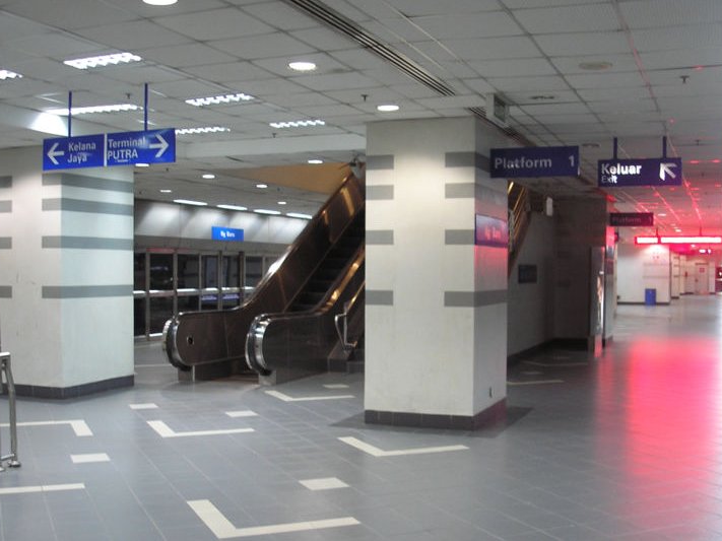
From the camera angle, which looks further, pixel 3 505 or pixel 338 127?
pixel 338 127

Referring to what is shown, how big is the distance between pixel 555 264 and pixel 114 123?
11.6 metres

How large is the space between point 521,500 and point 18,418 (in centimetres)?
639

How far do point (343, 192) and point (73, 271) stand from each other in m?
8.06

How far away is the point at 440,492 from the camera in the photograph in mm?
6260

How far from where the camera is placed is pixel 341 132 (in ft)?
33.9

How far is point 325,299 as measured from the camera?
15.0 m

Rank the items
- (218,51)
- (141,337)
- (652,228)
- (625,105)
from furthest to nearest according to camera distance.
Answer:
(652,228) → (141,337) → (625,105) → (218,51)

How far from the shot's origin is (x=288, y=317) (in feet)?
43.2

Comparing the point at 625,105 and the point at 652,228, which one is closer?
the point at 625,105

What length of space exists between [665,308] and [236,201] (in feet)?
79.2

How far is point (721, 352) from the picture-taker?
16980 mm

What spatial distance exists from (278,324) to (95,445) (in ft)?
16.7

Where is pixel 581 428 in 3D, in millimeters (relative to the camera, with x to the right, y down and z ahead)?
(2531, 1820, 8819)

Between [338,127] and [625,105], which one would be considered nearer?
[625,105]

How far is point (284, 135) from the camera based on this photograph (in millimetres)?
10793

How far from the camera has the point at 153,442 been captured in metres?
8.13

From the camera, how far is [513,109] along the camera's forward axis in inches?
334

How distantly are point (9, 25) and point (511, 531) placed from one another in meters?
5.15

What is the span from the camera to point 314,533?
207 inches

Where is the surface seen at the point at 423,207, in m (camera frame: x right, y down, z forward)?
(0.72, -0.72, 8.83)

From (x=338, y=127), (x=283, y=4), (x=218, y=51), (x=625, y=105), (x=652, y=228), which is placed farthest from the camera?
(x=652, y=228)

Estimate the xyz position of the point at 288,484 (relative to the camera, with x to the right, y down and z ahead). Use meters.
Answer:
(-0.60, 1.79, 6.46)
